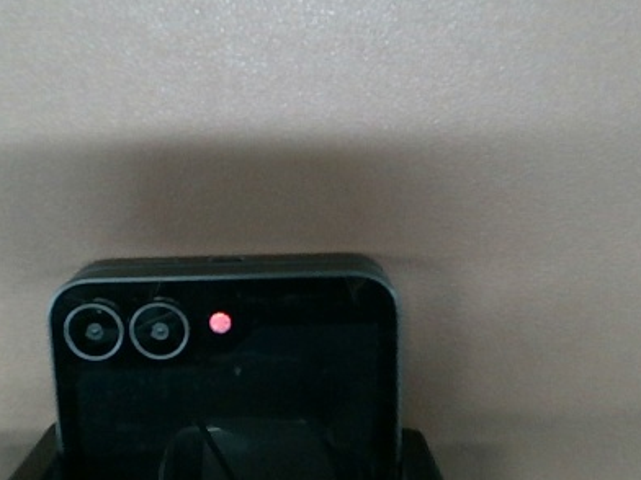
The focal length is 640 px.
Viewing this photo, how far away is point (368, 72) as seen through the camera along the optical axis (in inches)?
5.06

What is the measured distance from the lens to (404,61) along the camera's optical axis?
0.421 feet

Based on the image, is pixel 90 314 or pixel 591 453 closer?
pixel 90 314

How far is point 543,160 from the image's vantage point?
13.5 cm

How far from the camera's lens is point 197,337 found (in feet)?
0.43

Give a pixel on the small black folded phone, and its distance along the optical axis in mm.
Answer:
(226, 408), 136 mm

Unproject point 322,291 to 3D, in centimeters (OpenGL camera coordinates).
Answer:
(0.0, -1.0, -13.1)

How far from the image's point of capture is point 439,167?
0.13 metres

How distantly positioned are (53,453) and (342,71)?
4.05 inches

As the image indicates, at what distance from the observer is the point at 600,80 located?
0.13 metres

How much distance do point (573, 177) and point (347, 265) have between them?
0.05 meters

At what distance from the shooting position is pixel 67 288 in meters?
0.13

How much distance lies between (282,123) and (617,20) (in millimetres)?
71

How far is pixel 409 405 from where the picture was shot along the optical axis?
0.478 ft

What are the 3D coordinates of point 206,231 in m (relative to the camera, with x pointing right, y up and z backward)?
(-0.024, 0.002, -0.134)

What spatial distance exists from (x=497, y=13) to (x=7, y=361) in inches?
5.05
